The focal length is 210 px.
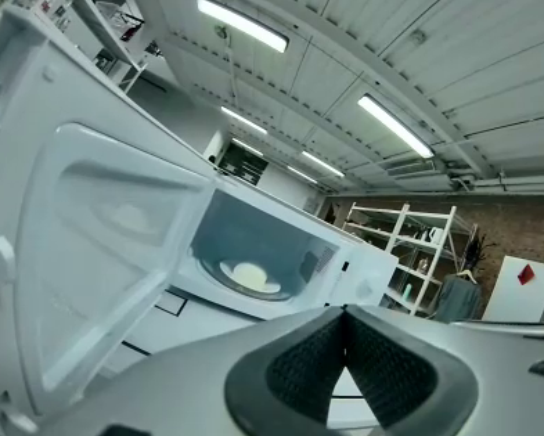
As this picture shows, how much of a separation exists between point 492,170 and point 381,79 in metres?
2.188

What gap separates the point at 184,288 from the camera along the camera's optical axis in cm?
41.4

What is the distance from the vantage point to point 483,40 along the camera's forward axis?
73.6 cm

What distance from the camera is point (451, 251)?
6.510 ft

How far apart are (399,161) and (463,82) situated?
6.930 ft

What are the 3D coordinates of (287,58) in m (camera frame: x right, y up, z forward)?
(0.077, 2.211, 2.523)

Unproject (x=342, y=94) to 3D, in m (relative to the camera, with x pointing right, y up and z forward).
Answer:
(0.925, 1.800, 2.618)

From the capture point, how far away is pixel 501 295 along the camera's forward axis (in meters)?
1.062

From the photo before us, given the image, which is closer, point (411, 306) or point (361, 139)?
point (411, 306)

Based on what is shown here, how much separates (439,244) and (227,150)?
4.435 meters

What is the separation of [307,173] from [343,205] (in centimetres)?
110.8

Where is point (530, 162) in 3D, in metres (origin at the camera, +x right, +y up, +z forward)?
(3.091, 0.676, 1.235)

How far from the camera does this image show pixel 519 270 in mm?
965

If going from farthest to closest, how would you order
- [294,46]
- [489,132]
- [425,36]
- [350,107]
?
[350,107], [294,46], [489,132], [425,36]

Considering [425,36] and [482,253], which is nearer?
[425,36]

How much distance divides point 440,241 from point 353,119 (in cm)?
237.4

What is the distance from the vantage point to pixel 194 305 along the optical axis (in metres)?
0.404

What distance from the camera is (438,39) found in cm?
103.4

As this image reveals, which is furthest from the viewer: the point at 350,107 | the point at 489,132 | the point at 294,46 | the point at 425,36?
the point at 350,107

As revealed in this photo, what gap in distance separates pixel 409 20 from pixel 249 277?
218.8cm

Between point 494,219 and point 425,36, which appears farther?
point 494,219

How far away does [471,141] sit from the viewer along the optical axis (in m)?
1.777

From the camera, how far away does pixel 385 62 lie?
164.9 cm
